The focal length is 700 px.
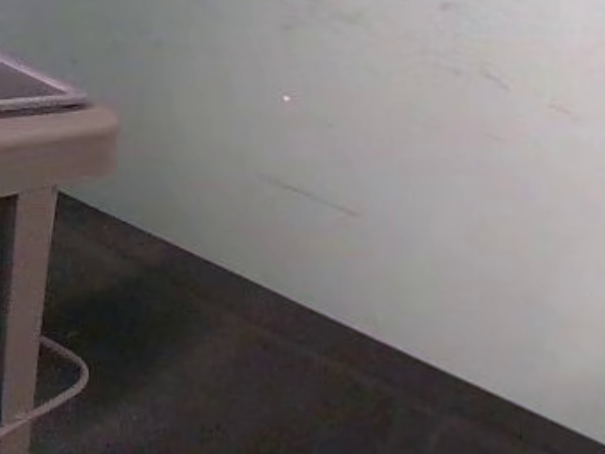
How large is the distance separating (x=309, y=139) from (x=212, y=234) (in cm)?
17.5

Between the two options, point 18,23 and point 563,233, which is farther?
point 18,23

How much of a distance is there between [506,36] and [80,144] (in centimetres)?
53.7

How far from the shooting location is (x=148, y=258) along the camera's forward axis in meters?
0.456

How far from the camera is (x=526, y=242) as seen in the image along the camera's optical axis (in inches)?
26.39

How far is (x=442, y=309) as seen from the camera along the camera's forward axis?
731 millimetres

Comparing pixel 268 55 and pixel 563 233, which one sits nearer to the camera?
pixel 563 233

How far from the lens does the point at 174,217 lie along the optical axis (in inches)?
33.29

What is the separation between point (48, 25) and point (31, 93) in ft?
2.334

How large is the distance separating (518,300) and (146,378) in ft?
1.472

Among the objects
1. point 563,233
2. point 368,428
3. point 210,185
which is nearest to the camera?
point 368,428

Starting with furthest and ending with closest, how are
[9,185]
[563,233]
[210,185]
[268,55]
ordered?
1. [210,185]
2. [268,55]
3. [563,233]
4. [9,185]

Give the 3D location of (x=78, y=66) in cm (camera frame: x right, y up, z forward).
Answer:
(-24.7, 17.8, 84.0)

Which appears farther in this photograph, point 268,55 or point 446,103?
point 268,55

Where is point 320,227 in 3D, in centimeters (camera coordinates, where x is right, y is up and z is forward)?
(2.1, -0.2, 76.7)

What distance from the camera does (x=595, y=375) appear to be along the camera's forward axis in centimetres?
67.6

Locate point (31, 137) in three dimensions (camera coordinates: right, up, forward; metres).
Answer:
(-0.056, 0.018, 0.158)

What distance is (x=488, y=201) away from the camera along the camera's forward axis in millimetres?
676

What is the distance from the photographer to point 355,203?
29.16 inches

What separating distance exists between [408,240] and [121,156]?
354mm

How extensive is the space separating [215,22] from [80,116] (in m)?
0.604

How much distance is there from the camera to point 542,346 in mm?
693

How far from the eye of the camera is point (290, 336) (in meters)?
0.416
